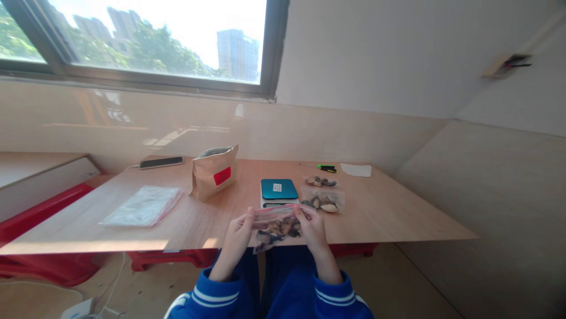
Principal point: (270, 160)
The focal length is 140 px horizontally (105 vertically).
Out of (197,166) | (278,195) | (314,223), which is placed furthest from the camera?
(278,195)

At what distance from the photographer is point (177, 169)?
62.5cm

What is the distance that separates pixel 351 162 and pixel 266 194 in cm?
56.5

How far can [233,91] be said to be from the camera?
22.03 inches

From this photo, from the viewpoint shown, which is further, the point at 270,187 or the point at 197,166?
the point at 270,187

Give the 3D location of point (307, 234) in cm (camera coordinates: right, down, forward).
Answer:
(7.4, 19.7, 28.3)

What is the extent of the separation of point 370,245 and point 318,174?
32.70 inches

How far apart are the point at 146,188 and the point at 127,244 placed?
8.37 inches

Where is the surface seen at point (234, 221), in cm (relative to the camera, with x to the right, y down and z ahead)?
(-7.0, 15.8, 27.6)

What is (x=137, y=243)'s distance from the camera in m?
0.337

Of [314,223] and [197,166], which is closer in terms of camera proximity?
[314,223]

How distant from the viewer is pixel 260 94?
1.882 ft

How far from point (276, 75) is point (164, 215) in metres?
0.725

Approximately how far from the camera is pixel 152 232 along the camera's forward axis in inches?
14.20

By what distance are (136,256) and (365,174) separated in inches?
47.60

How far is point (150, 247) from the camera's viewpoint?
1.080 ft

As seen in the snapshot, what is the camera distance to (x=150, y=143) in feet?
7.188

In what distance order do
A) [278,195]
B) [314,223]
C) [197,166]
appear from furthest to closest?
[278,195]
[197,166]
[314,223]

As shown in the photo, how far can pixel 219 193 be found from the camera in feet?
1.680

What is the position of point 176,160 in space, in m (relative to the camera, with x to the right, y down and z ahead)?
(-0.452, -0.002, 0.678)

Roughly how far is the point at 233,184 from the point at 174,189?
20.2cm

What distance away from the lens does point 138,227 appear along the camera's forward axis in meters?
0.360

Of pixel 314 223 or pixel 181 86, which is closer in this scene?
pixel 314 223
